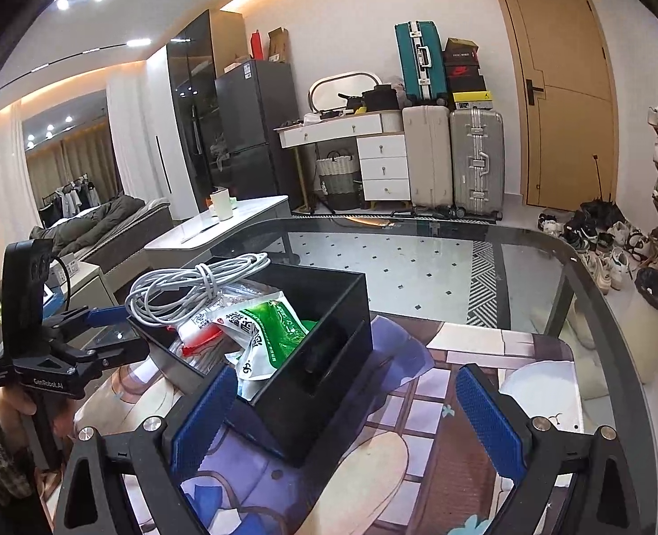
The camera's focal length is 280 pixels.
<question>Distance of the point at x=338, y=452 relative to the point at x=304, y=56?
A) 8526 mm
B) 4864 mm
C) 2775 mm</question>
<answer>C)</answer>
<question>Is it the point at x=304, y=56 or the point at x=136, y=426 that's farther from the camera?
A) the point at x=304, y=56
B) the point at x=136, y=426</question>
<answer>A)</answer>
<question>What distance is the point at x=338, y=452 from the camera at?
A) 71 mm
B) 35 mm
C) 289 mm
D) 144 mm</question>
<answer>D)</answer>
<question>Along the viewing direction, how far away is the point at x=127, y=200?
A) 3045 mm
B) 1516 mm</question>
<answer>B)</answer>
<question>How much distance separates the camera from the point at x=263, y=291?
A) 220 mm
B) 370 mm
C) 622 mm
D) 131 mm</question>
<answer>A)</answer>
